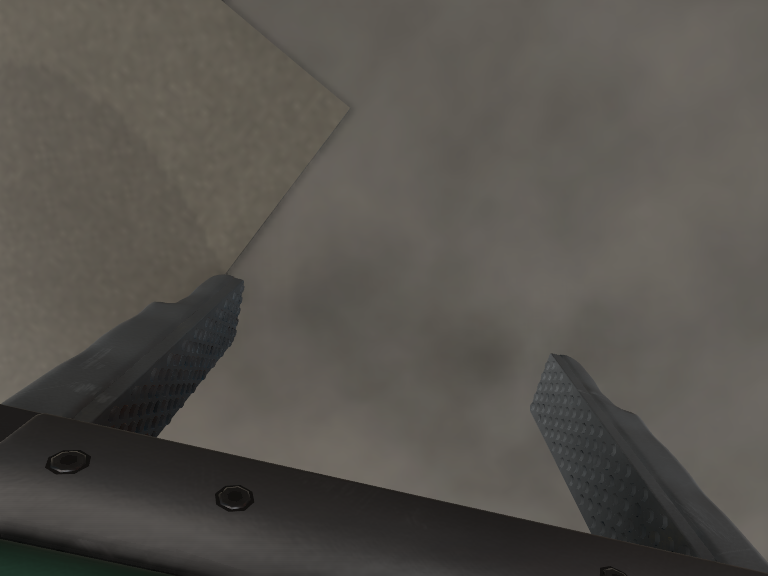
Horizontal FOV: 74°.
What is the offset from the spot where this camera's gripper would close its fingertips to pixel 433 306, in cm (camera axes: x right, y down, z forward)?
(1.8, -1.3, 2.9)

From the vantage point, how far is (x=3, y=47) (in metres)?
0.198

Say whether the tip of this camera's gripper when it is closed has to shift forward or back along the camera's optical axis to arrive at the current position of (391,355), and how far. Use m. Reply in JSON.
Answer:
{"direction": "forward", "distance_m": 0.035}

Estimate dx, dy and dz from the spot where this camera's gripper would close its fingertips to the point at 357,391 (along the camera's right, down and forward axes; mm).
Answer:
(-14, 24, 40)

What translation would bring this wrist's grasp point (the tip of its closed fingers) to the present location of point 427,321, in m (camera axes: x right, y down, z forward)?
(0.016, -0.007, 0.031)

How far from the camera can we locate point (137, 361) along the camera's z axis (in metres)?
0.111

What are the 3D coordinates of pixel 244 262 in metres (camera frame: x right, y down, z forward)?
(-0.058, -0.011, 0.214)

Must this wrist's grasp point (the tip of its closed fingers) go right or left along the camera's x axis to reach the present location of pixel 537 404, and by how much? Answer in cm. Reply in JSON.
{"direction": "right", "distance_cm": 5.2}

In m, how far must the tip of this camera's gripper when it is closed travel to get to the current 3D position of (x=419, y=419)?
0.057

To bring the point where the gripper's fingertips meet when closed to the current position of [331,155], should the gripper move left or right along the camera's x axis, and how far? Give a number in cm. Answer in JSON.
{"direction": "left", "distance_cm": 2.3}

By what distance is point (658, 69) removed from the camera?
0.188 metres

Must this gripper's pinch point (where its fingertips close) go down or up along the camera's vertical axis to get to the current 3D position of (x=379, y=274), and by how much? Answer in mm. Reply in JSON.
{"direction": "up", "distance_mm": 27}

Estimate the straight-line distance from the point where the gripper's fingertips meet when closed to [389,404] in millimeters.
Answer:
51

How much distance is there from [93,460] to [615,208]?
193 mm

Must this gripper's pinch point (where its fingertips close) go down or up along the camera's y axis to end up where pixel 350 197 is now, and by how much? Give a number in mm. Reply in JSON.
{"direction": "up", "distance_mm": 57}

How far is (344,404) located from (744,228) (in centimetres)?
17.6

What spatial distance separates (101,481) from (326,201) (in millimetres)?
156

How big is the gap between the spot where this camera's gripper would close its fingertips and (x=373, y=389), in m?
0.046

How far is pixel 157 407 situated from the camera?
4.65 inches

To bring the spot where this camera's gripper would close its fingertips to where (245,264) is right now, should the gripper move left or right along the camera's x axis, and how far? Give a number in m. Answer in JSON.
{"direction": "left", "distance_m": 0.060}
